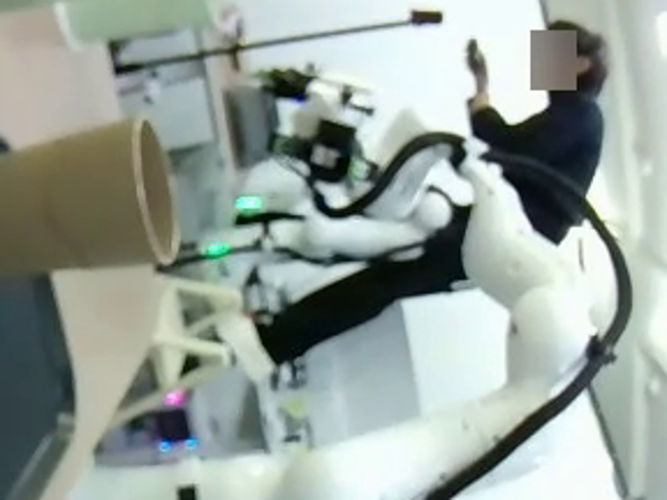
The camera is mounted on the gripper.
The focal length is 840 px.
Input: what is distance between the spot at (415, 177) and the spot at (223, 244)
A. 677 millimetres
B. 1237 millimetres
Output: B
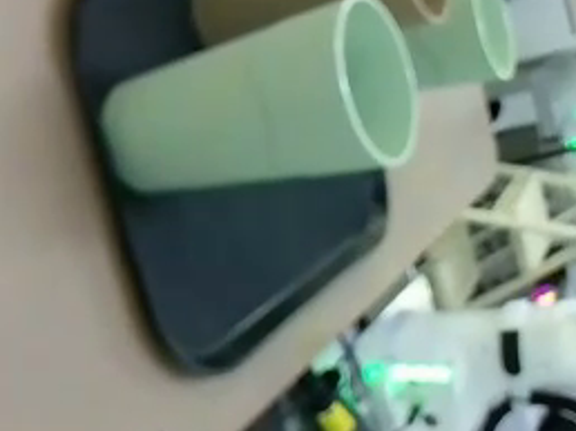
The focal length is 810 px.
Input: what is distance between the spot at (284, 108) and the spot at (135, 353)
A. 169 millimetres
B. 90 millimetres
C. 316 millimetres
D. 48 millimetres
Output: A
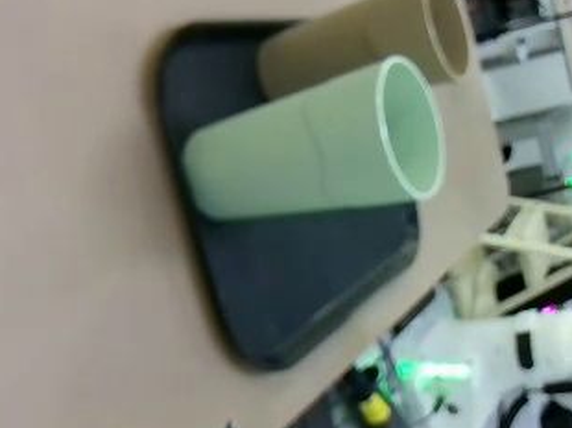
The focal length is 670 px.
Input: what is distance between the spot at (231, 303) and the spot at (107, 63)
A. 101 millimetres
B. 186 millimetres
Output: B
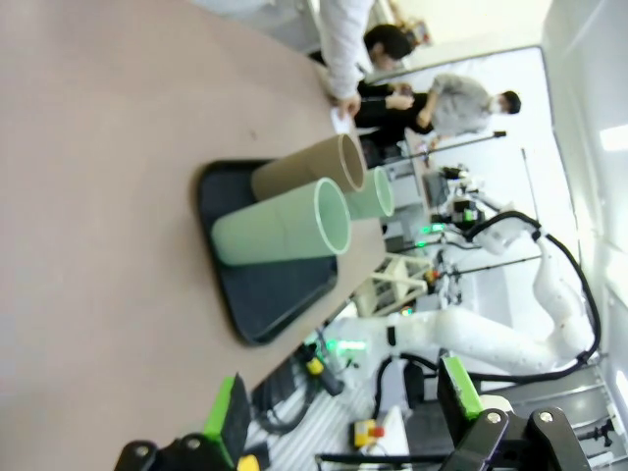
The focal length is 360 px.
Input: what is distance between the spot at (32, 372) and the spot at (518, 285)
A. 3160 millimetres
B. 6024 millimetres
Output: A
